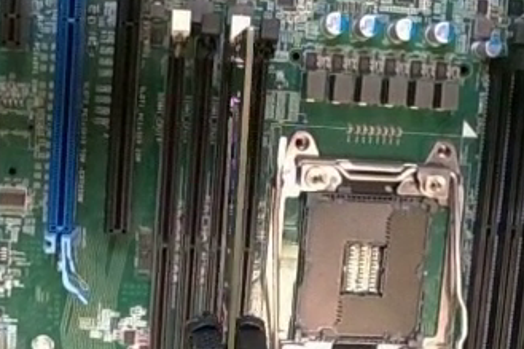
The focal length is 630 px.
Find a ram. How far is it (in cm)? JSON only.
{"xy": [234, 160], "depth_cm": 23.2}
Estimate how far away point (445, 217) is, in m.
0.24
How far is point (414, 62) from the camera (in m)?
0.24
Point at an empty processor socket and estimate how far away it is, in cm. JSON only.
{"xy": [360, 270], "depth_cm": 24.3}
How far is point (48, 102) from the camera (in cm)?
23.1
